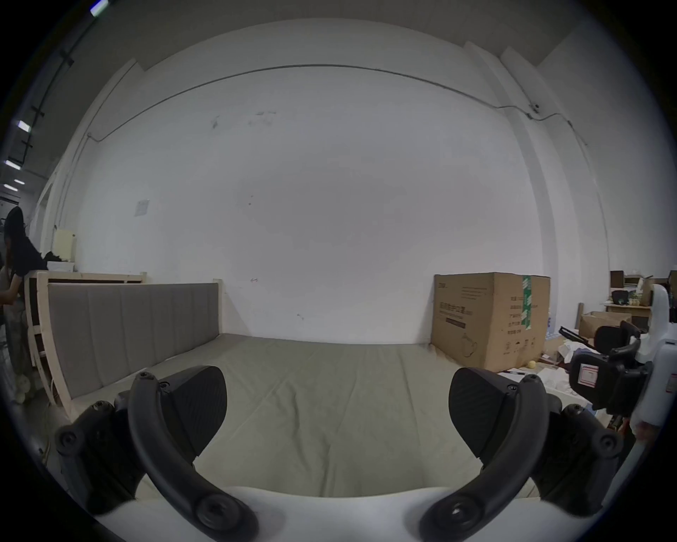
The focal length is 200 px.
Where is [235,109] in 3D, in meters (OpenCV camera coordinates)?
(-0.990, -1.563, 1.333)

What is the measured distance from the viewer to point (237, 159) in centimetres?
132.1

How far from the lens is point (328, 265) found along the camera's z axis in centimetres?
132.0

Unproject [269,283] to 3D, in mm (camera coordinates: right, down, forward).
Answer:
(-467, 76, 1299)

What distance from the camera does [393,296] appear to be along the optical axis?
132.9 centimetres

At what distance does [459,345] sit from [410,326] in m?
0.421

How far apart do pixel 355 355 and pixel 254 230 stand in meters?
1.051

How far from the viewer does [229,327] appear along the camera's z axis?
1269mm

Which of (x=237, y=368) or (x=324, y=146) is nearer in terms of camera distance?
(x=237, y=368)

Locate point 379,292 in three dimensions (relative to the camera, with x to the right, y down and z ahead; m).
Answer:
(0.271, 0.137, 1.326)

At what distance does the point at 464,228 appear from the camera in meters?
1.373

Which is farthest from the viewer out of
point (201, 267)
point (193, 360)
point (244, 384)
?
point (201, 267)

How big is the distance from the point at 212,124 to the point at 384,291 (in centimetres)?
217.3

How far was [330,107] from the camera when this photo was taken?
4.510ft

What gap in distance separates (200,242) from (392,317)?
151.6 centimetres

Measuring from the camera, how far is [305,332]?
4.248 ft

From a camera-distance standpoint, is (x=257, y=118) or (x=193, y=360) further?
(x=257, y=118)

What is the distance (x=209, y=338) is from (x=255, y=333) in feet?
1.067

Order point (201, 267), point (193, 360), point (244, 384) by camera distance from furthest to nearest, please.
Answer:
1. point (201, 267)
2. point (193, 360)
3. point (244, 384)

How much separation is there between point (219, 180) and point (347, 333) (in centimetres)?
152.2

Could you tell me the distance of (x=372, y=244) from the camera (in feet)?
4.389

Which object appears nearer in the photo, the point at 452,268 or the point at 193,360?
the point at 193,360

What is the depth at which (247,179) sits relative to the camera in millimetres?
1319
